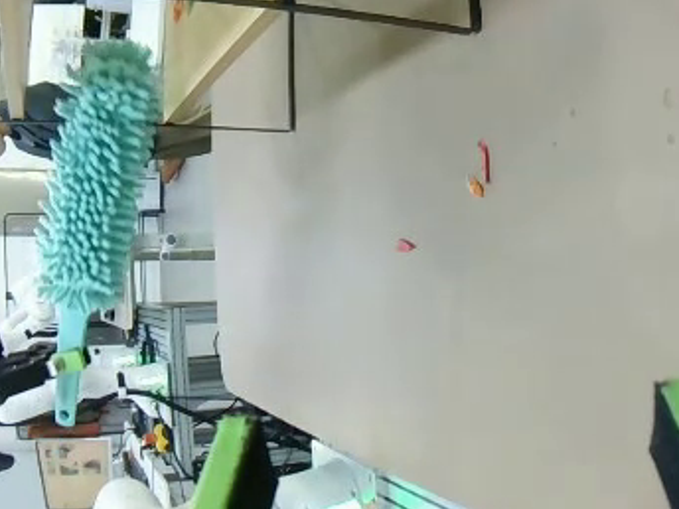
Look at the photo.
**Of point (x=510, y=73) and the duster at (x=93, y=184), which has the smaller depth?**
Looks like point (x=510, y=73).

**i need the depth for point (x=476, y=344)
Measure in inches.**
20.9 inches from the camera.

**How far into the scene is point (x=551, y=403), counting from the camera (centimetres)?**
45.4 centimetres, roughly.

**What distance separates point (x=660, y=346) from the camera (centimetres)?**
Somewhere near 36.6 centimetres.

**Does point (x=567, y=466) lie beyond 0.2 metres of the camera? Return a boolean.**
true

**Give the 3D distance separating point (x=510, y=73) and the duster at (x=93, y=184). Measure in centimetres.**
It's about 41.9 centimetres.

